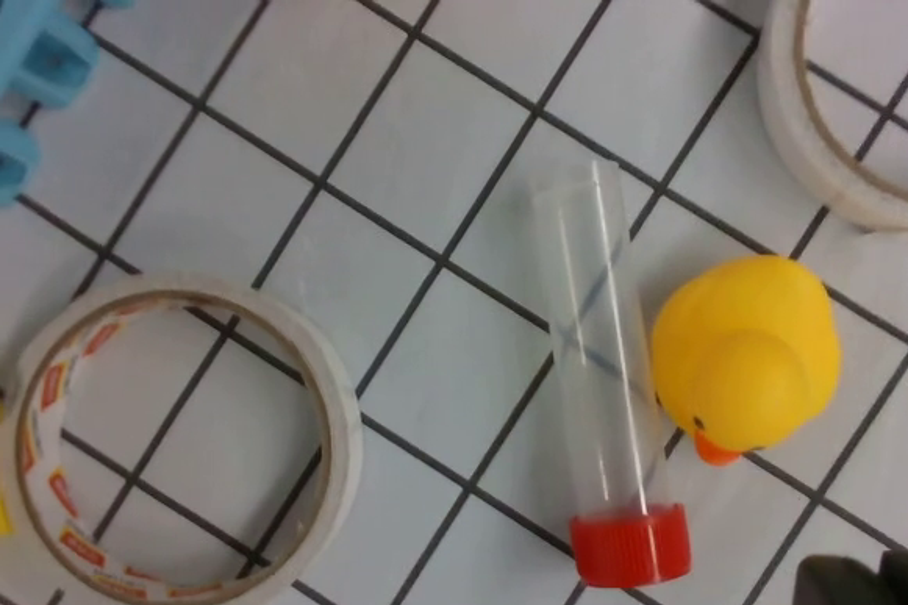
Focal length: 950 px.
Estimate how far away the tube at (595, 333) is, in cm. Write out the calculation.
Real span ≈ 11.1 cm
Edges: (569, 167), (637, 586)
Span in pixels = √((637 - 569)² + (586 - 167)²) = 424 px
Depth = focal length · real span / span in pixels = 950 · 11.1 / 424 = 24.9 cm
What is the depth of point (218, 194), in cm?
26.1
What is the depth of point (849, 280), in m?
0.253
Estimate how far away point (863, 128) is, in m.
0.255
